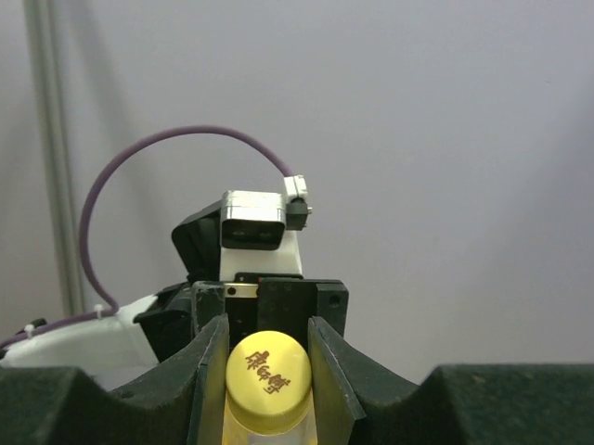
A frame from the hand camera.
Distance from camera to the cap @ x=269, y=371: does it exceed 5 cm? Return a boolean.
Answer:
True
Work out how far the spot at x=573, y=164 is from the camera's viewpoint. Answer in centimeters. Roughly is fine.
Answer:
66 cm.
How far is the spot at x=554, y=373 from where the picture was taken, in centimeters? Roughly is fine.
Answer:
3 cm.
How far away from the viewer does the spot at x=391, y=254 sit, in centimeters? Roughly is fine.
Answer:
71 cm.
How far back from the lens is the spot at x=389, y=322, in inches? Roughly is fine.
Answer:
29 in.
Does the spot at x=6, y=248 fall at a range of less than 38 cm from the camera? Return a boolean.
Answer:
False
